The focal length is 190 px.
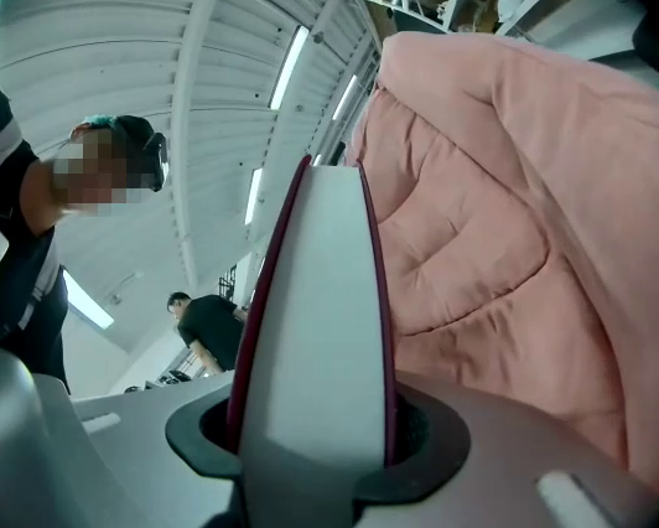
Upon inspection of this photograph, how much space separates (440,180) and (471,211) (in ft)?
0.29

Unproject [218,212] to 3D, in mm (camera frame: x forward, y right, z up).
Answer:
(3178, -2096, 1008)

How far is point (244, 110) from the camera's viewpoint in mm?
2179

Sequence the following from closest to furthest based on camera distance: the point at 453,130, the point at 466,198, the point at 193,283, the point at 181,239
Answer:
the point at 453,130 → the point at 466,198 → the point at 181,239 → the point at 193,283

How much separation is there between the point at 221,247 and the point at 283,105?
319.8cm

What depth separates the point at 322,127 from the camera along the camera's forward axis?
4.43 metres

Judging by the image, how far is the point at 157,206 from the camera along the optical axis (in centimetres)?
182.8

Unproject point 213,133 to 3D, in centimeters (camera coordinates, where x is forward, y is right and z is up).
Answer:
(197.9, -151.6, 179.3)

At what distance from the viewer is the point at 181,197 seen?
6.388 feet

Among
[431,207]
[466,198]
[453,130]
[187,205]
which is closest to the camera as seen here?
[453,130]

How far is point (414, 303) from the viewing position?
1.307 ft

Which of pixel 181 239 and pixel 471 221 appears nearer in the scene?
pixel 471 221

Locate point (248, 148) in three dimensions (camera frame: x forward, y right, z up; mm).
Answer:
(2834, -1381, 2052)

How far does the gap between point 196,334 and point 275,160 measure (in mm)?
3870

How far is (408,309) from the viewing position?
1.351 feet

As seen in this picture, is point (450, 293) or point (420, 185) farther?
point (420, 185)

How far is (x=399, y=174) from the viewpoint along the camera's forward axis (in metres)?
0.39

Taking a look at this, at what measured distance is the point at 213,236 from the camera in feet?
11.21

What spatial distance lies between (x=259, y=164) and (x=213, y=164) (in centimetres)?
124.6

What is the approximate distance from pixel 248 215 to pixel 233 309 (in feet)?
8.39

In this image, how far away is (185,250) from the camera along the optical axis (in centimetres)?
271.4

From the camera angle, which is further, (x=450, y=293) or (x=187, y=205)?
(x=187, y=205)

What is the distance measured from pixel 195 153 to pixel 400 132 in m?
2.73
